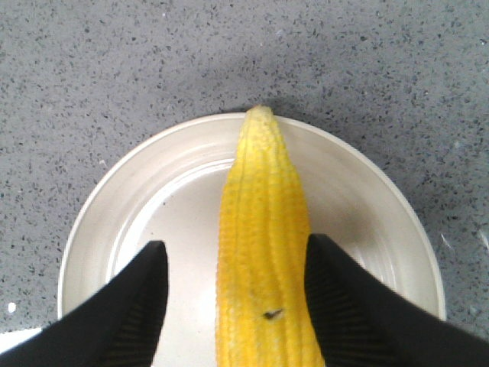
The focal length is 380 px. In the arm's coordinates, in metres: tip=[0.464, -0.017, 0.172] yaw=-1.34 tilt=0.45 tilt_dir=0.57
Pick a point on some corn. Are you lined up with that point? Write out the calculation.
Corn: at (263, 329)
Spot straight below the gripper: (251, 239)
Offset right in the image ≈ 0.007 m
Offset up in the image ≈ -0.038 m
Image right, in the arm's axes = (cos(yaw), sin(yaw)) = (cos(-1.34), sin(-1.34)) = (0.229, -0.973)
Image up, in the arm's axes = (-sin(yaw), cos(yaw)) = (0.973, 0.229)
Move = offset right × image right + offset up × image up = 0.007 × (0.229, -0.973) + (-0.038) × (0.973, 0.229) = (-0.035, -0.016) m
Goal = tip + move = (0.464, -0.017) + (-0.035, -0.016) = (0.429, -0.033) m
Length of the move = √((-0.035)² + (-0.016)²) = 0.038 m
Lined up (within 0.02 m)? 0.038 ≥ 0.02, so no
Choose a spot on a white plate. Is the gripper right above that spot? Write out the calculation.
White plate: at (160, 194)
Spot straight below the gripper: (251, 239)
Offset right in the image ≈ -0.058 m
Offset up in the image ≈ 0.019 m
Image right, in the arm's axes = (cos(yaw), sin(yaw)) = (cos(-1.34), sin(-1.34)) = (0.229, -0.973)
Image up, in the arm's axes = (-sin(yaw), cos(yaw)) = (0.973, 0.229)
Move = offset right × image right + offset up × image up = -0.058 × (0.229, -0.973) + 0.019 × (0.973, 0.229) = (0.005, 0.061) m
Goal = tip + move = (0.464, -0.017) + (0.005, 0.061) = (0.469, 0.044) m
Length of the move = √(0.005² + 0.061²) = 0.061 m
Lined up (within 0.02 m)? 0.061 ≥ 0.02, so no
